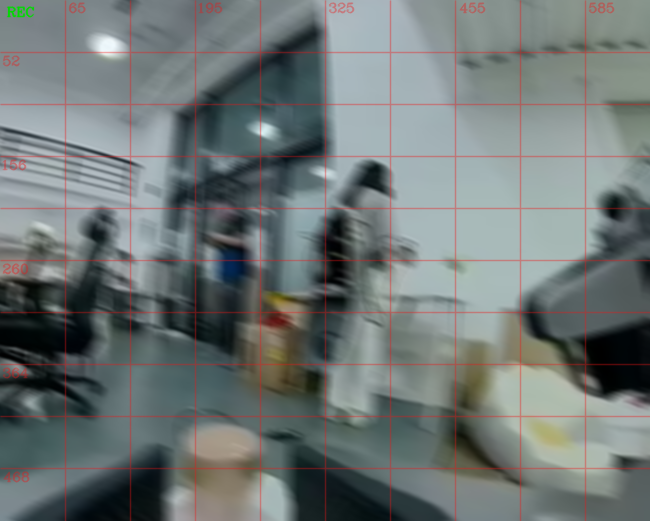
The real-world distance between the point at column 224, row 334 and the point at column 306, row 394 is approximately 123 centimetres.
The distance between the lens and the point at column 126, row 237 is 503 centimetres.
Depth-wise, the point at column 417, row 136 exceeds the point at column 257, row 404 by 89 centimetres.
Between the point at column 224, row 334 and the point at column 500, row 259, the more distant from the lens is the point at column 224, row 334.
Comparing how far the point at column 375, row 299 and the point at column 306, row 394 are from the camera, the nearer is the point at column 375, row 299.
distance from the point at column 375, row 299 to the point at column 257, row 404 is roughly 97 centimetres
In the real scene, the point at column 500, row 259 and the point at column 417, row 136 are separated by 121 centimetres, point to point.
